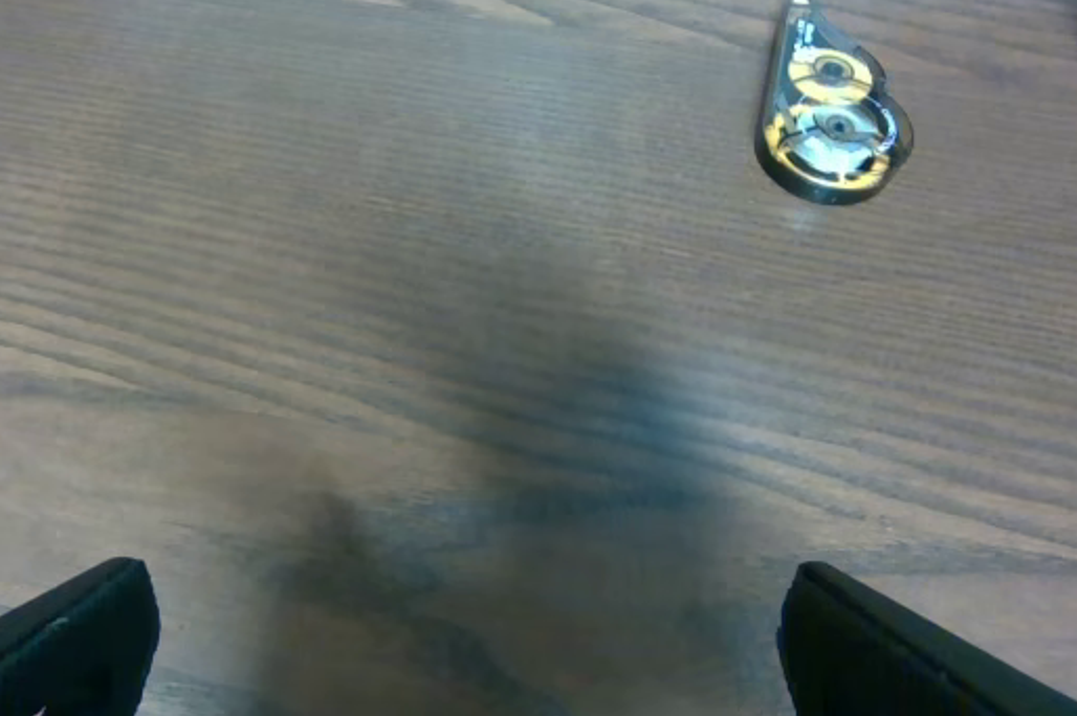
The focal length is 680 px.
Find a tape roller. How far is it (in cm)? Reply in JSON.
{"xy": [832, 128], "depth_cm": 22.5}
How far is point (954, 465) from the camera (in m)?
0.184
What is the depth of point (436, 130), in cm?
24.1
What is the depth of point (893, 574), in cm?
17.1
